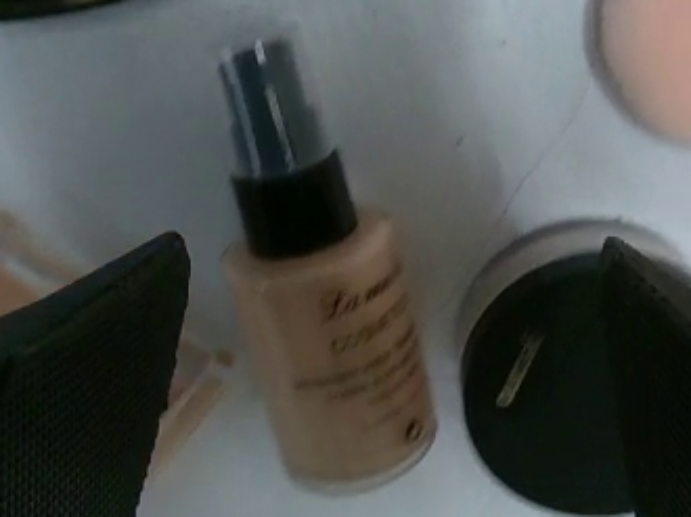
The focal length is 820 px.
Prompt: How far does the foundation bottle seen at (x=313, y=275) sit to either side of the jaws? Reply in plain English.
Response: Probably 1.5 cm left.

